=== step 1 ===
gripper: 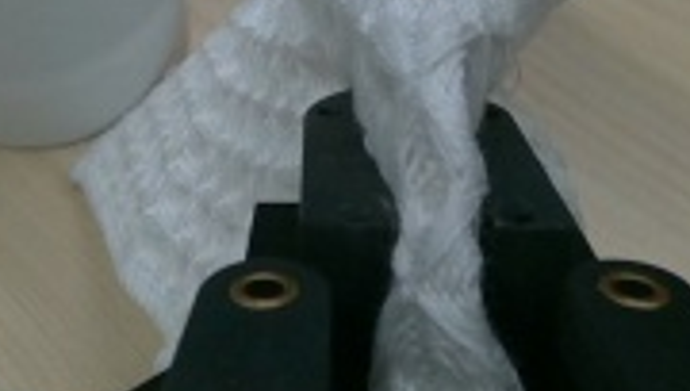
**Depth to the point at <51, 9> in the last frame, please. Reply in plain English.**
It's 19.1 centimeters away.

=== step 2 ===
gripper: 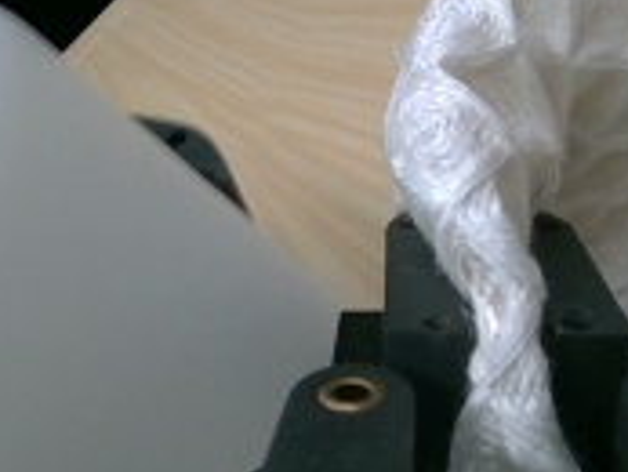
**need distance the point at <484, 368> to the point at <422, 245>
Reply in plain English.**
Estimated: 2.0 centimeters.

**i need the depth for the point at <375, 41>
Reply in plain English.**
It's about 28.0 centimeters away.

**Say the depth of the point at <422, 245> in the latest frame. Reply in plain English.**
Maybe 8.9 centimeters.

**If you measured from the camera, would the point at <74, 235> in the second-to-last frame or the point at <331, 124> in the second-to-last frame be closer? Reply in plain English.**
The point at <331, 124> in the second-to-last frame.

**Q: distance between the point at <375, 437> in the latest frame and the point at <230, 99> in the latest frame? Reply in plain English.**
27.2 centimeters or so.

